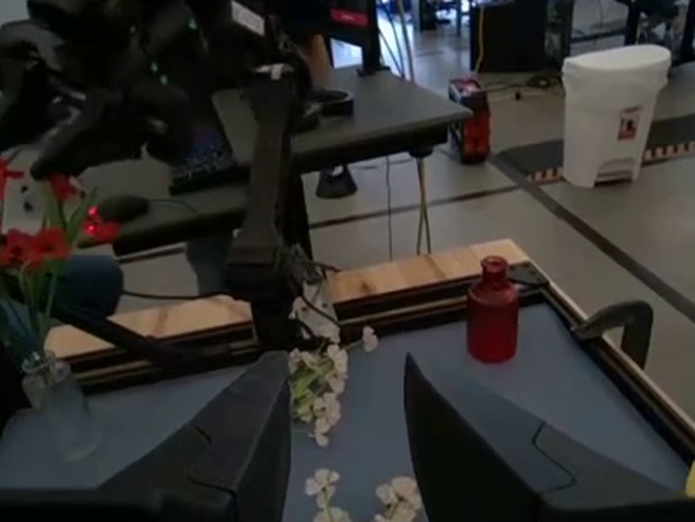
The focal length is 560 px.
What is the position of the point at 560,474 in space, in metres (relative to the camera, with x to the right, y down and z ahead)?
(0.023, 0.024, 0.064)

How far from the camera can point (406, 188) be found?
320.3 cm

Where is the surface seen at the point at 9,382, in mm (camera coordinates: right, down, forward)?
(-432, 155, 676)

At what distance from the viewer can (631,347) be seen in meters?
0.718

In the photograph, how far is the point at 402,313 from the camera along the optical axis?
0.787m

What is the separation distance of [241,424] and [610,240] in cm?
275.0

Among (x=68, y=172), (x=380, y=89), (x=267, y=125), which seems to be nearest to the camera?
(x=68, y=172)

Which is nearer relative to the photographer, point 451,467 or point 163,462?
point 163,462

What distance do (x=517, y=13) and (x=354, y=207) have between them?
280.5cm

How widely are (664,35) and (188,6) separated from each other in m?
5.059

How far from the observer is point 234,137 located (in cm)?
113.1

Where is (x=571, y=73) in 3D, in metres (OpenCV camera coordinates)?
(1.065, -0.897, 2.822)

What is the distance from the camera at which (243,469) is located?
0.062 meters

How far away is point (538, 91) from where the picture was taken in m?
4.569

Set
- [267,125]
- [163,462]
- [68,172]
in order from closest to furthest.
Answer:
[163,462] → [68,172] → [267,125]

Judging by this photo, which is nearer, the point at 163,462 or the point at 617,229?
the point at 163,462

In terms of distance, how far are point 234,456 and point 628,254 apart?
268.1cm

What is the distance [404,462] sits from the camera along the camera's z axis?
0.578 m

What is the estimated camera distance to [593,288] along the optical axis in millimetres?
2271

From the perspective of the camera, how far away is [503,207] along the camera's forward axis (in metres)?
2.952

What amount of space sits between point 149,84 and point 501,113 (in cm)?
413.7

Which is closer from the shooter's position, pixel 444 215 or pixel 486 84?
pixel 444 215

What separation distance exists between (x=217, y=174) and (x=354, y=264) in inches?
58.13
